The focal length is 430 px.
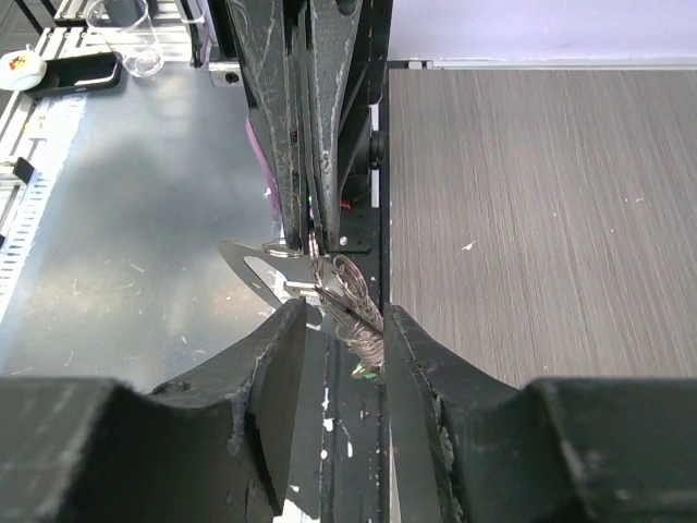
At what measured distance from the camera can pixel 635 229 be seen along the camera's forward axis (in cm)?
54.0

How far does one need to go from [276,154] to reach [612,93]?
68.7 cm

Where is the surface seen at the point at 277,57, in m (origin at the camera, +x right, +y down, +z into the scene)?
(-0.023, -0.064, 0.134)

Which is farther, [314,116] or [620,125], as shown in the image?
[620,125]

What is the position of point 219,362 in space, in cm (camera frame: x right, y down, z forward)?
(-2.8, 2.1, 9.0)

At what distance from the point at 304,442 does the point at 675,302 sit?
458 mm

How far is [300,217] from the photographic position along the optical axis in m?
0.148

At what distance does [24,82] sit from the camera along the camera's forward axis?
0.651 meters

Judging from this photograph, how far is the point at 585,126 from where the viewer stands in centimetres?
61.4

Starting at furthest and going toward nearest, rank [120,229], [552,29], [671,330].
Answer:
[552,29] → [120,229] → [671,330]

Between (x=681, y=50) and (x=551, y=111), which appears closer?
(x=551, y=111)

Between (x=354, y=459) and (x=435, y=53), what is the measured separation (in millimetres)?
652

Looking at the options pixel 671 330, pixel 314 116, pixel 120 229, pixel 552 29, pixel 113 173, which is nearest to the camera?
pixel 314 116

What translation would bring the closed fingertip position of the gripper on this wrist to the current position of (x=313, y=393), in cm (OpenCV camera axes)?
(-3.8, 12.7, 31.7)

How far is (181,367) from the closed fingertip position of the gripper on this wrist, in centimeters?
39.7

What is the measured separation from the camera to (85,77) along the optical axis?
67.4 centimetres

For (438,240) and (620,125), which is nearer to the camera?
(438,240)

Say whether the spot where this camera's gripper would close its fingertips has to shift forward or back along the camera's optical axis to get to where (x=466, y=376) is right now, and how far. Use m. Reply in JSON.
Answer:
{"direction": "back", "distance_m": 0.067}

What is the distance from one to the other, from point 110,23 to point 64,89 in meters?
0.147

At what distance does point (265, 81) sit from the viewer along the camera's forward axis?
13.6 centimetres

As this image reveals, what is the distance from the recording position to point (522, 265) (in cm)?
52.5

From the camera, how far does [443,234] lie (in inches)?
21.53

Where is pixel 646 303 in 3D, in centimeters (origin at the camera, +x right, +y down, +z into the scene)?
(35.0, 5.0, 49.9)

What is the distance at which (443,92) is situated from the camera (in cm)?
65.2

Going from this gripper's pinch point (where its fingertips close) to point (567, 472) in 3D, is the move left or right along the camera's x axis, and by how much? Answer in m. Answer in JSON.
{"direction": "right", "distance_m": 0.019}

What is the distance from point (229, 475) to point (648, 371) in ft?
1.769

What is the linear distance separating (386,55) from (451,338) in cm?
37.0
